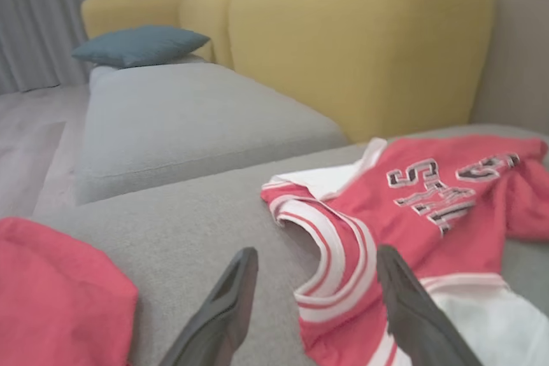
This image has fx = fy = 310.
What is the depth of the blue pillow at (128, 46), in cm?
147.6
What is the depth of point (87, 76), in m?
2.87
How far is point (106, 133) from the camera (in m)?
0.62
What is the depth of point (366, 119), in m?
0.72
